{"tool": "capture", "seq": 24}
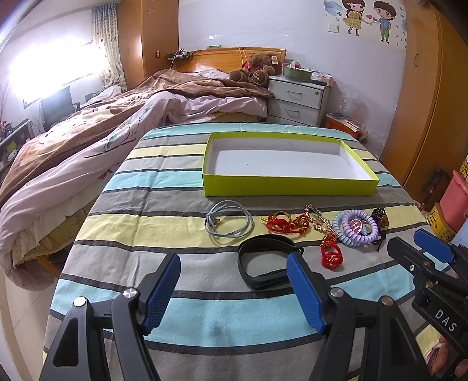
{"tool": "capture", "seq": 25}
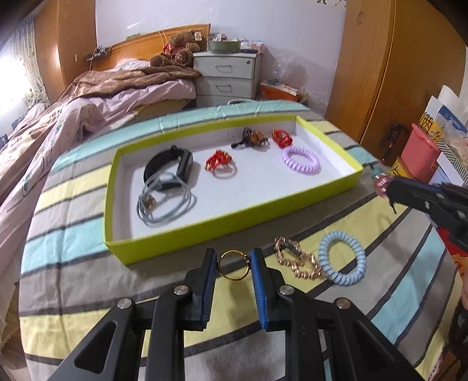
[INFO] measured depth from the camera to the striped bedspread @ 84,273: 12 cm
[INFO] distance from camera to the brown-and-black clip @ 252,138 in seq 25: 25 cm
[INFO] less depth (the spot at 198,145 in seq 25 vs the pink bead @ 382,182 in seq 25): The pink bead @ 382,182 in seq 25
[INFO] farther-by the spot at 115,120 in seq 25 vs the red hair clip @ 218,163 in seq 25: 42 cm
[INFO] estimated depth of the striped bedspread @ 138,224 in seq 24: 21 cm
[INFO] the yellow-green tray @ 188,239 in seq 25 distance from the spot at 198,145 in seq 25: 15 cm
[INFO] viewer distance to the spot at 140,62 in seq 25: 120 cm
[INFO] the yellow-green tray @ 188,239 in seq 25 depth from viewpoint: 14 cm
